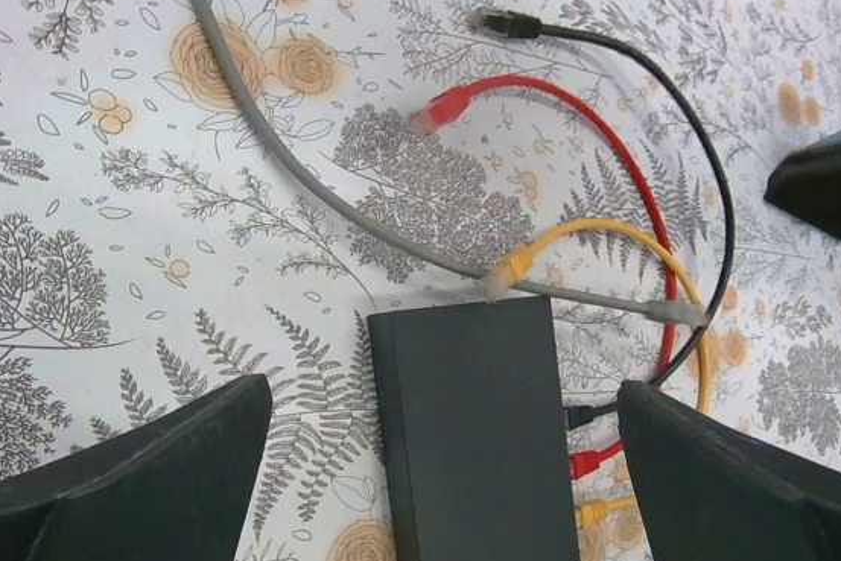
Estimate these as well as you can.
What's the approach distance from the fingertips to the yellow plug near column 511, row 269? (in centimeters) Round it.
Around 14 cm forward.
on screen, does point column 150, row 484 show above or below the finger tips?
In the photo, point column 150, row 484 is below the finger tips.
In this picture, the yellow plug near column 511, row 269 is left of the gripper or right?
That's right.
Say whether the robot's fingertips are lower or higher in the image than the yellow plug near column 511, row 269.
In the image, the robot's fingertips appear lower than the yellow plug near column 511, row 269.
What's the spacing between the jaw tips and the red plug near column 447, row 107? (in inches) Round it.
About 9 in from the red plug near column 447, row 107.
